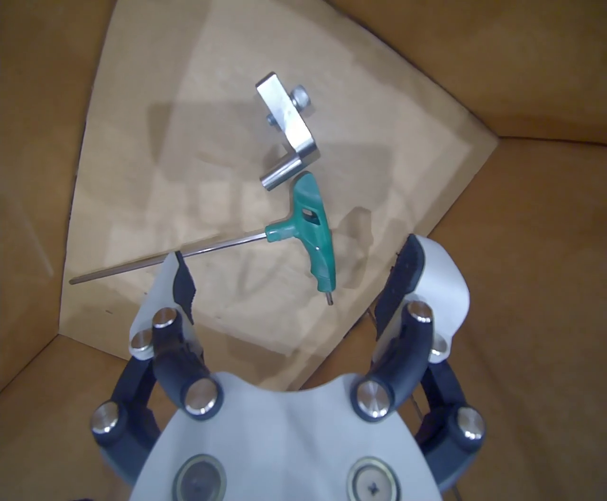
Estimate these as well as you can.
Question: Find the depth of the green T-handled hex key at pixel x=310, y=233.
Answer: 132 millimeters

Question: In this picture, how far from the camera is the bright metal L-shaped bracket at pixel x=289, y=120?
Answer: 100 millimeters

Question: Work out how far pixel x=238, y=360 is from the camera's viewpoint.
Answer: 196 millimeters

Question: how far is the green T-handled hex key at pixel x=310, y=233 from the bright metal L-shaped bracket at pixel x=289, y=120 in real life
Answer: 60 millimeters

